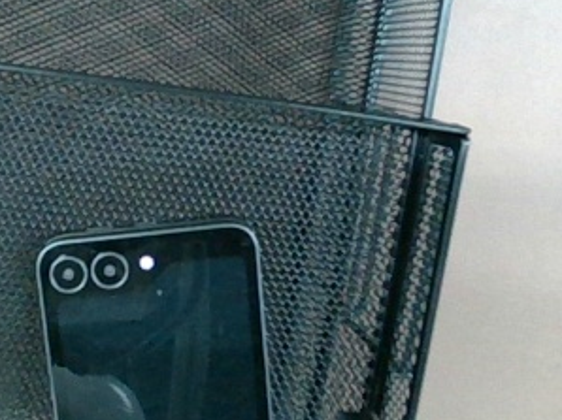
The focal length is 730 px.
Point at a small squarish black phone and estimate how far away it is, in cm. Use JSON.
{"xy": [157, 351], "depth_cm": 23.6}
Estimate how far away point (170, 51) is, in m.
0.359
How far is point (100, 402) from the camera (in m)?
0.238
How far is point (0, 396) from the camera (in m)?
0.366
